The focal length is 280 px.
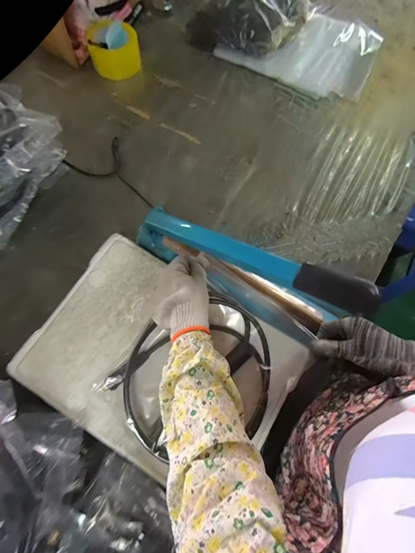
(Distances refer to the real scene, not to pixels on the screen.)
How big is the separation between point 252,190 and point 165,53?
45.1cm

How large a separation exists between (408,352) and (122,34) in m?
0.853

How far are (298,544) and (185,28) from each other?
1.016 m

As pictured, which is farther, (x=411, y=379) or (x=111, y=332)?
(x=111, y=332)

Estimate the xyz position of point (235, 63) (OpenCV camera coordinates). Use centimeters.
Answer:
(7.3, -54.8, 73.2)

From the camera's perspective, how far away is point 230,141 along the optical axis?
2.173 feet

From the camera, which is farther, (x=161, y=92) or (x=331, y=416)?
(x=161, y=92)

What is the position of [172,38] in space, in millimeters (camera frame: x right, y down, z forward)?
(-92, -632, 755)

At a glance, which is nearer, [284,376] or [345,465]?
[345,465]

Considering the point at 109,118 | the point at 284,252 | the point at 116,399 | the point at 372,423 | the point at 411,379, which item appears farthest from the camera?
the point at 109,118

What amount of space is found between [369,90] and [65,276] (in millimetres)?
854

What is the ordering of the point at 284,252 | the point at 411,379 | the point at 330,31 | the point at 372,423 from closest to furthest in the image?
the point at 372,423
the point at 411,379
the point at 284,252
the point at 330,31

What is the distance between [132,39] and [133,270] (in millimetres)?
585

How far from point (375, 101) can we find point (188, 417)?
0.855 m

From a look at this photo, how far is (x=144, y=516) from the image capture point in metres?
0.369

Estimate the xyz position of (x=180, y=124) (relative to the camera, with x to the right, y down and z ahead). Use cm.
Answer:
(-6.4, -35.6, 66.7)

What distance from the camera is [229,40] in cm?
71.6

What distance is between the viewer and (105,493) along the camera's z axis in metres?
0.379

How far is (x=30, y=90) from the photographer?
25.90 inches

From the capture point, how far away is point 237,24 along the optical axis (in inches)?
27.32

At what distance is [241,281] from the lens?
47.1 centimetres

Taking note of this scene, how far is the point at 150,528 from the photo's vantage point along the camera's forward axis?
0.362m

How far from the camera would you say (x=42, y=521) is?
0.327 m
